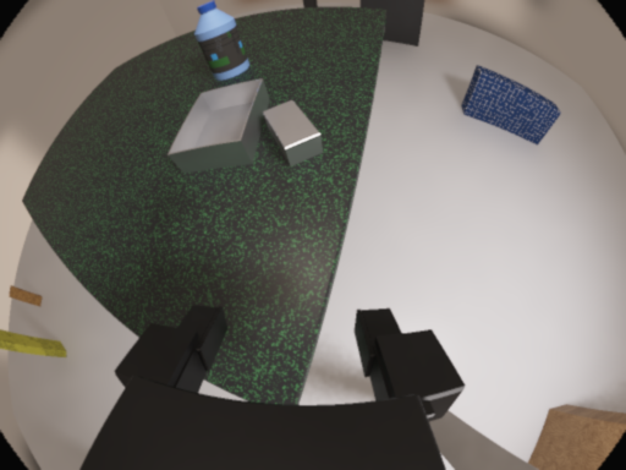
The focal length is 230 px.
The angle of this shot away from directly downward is 23 deg.
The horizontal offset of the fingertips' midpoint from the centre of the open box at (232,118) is 23.5 centimeters.
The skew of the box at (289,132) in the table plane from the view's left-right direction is 64 deg.
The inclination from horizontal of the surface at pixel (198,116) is 90 deg.
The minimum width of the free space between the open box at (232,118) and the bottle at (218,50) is 9.8 centimeters.
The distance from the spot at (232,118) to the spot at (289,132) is 11.7 centimeters.
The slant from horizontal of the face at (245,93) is 90 deg.
